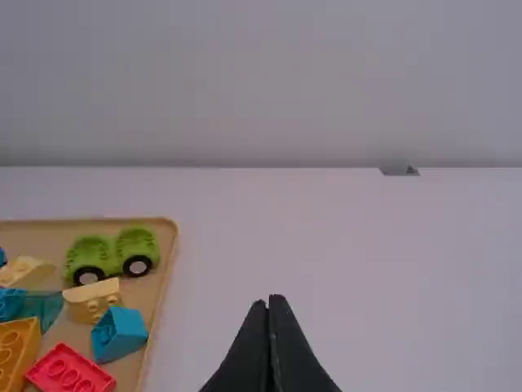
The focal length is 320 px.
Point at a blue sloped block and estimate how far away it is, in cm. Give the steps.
Pixel: (120, 332)
Edge pixels: (108, 310), (124, 356)
Span in pixels = √((124 - 108)² + (356 - 310)²) = 49 px
Real span ≈ 4.1 cm
Distance = focal length · real span / span in pixels = 320 · 4.1 / 49 = 26.8 cm
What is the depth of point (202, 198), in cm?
48.1
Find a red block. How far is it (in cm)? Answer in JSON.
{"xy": [71, 371], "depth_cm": 24.5}
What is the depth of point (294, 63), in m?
0.503
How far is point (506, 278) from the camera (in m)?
0.352
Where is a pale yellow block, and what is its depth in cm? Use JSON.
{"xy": [93, 300], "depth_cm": 28.2}
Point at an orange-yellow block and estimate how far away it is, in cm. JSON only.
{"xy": [16, 351], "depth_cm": 25.2}
